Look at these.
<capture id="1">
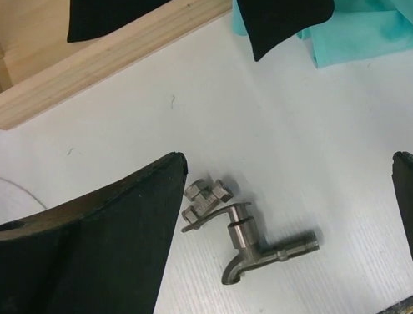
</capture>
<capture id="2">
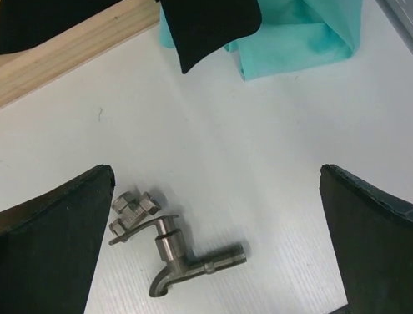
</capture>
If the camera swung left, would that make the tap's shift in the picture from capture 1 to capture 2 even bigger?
No.

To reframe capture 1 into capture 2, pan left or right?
Right.

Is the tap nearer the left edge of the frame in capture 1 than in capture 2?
No.

